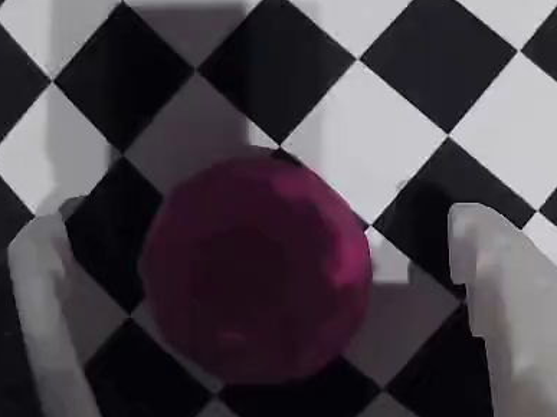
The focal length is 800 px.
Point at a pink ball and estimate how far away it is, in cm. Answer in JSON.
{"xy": [255, 263], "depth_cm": 10.0}
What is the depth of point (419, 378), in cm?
12.4
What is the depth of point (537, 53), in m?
0.14
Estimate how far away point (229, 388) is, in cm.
12.3
